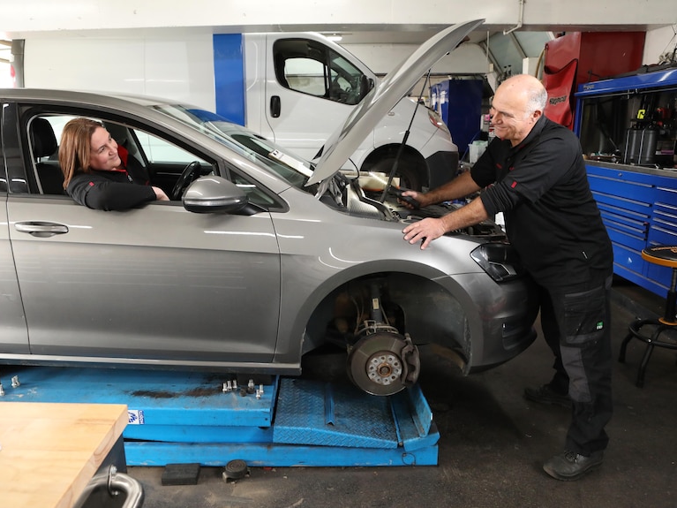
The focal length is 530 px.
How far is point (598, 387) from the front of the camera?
228 cm

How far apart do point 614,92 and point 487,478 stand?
12.3ft

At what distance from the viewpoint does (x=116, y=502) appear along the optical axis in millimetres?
1085

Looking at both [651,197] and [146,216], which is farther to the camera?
[651,197]

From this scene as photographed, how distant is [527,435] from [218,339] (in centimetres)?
159

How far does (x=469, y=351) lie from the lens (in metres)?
2.38

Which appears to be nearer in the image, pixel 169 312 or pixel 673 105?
pixel 169 312

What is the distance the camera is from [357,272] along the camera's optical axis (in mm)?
2220

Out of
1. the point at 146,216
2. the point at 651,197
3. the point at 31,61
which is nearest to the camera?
the point at 146,216

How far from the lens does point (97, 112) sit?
2.22m

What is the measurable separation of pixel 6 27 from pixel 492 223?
5575mm

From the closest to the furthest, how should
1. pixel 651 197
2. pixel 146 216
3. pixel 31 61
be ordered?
1. pixel 146 216
2. pixel 651 197
3. pixel 31 61

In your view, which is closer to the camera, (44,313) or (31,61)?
(44,313)

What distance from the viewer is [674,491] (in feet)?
7.36

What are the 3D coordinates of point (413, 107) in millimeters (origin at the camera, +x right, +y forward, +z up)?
(855, 6059, 1674)

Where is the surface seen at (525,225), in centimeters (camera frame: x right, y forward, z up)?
(81, 230, 12)

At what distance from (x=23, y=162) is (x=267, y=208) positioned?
1.06 metres

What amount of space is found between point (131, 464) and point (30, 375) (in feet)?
2.24

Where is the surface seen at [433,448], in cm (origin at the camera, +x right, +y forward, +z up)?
(42, 233, -85)

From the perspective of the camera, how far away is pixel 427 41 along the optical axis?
2.35 meters

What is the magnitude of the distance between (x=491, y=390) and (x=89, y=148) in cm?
245

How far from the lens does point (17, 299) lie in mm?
2193

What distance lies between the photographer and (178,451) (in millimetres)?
2260
